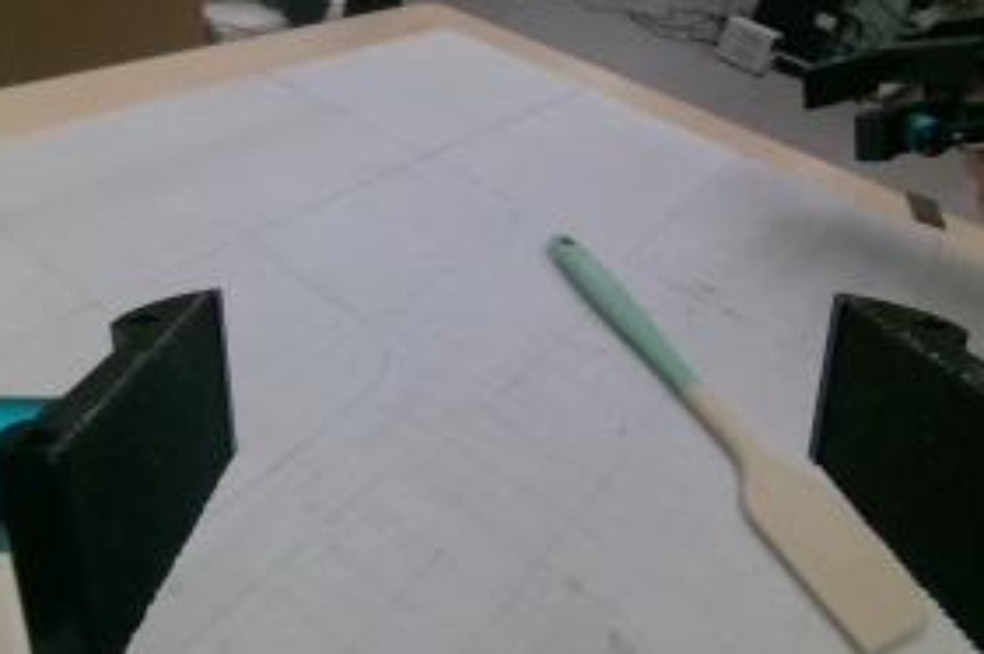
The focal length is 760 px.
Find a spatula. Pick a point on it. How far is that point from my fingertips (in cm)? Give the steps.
Where the fingertips would meet: at (513, 347), depth ≈ 11.4 cm
Spatula: at (849, 568), depth ≈ 24.6 cm
Forward = object depth − fingertip depth = 24.6 − 11.4 = 13.2 cm
Right of the fingertips ≈ 12.1 cm
Down from the fingertips ≈ 8.1 cm
Straight-line distance = √(forward² + right² + down²) = √(13.2² + 12.1² + 8.1²) = 19.7 cm
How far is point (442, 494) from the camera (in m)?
0.242
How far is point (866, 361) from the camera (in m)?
0.092
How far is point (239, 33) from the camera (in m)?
2.153
